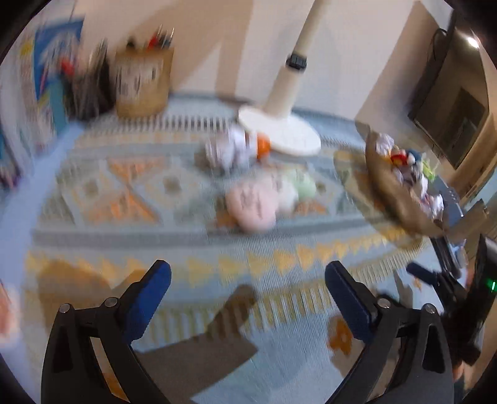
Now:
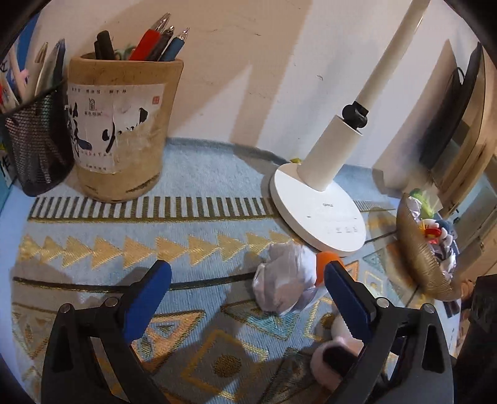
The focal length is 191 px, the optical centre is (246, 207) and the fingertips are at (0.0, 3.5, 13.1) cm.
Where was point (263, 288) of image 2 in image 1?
[211, 152]
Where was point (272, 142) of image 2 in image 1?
[245, 90]
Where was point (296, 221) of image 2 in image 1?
[252, 130]
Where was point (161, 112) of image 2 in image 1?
[162, 73]
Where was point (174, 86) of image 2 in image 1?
[169, 60]
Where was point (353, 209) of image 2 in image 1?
[311, 133]
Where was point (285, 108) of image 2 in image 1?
[251, 66]
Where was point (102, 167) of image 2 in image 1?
[131, 100]
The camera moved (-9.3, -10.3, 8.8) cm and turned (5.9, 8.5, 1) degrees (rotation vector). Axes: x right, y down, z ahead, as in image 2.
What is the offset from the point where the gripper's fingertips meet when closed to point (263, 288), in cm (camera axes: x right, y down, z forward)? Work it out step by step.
In image 1: (211, 152)
Lens distortion: too large to triangulate
Depth by eye ≈ 12.6 cm
Right of the camera ≈ 1.2 cm
Down from the camera ≈ 5.8 cm
From the fingertips = (right, down, depth) − fingertips = (1.2, 5.8, 12.6) − (0.0, 3.5, 13.1) = (1.2, 2.3, -0.5) cm
Is that point where the fingertips would close? no
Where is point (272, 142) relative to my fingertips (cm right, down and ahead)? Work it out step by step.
In image 1: (245, 90)
Lens distortion: significant, but it mostly cancels in the depth
Corrected for the turn = (245, 90) rotated by (-5.9, -8.5, -1) degrees = (215, 115)
Shift in x = 215 − 272 = -57 px
Pixels from centre = 215 − 246 = -31 px
Depth = (focal length × move right − pixels from centre × move ahead) ÷ shift = (191 × (-9.3) − (-31) × 8.8) ÷ (-57) = (-1776.3 − (-272.8)) ÷ (-57) = -1503.5 ÷ (-57) = 26.4 cm
Right of the camera ≈ 3.7 cm
Down from the camera ≈ -9.5 cm
From the fingertips = (right, down, depth) − fingertips = (3.7, -9.5, 26.4) − (0.0, 3.5, 13.1) = (3.7, -13.0, 13.3) cm
Is that point where the fingertips would close? no
